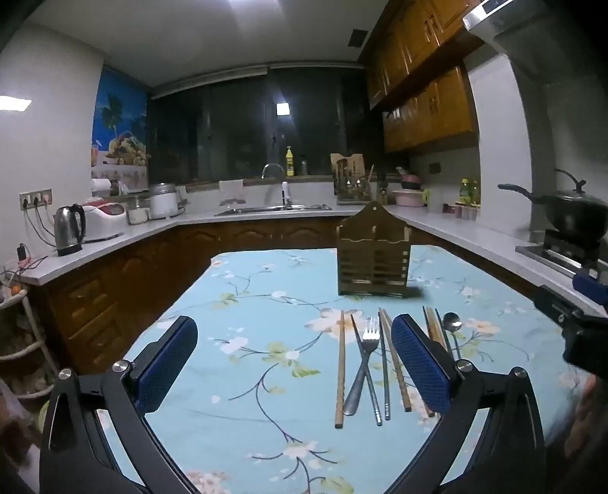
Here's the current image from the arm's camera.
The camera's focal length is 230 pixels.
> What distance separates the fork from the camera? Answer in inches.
Roughly 10.9in
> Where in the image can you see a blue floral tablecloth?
(243, 304)
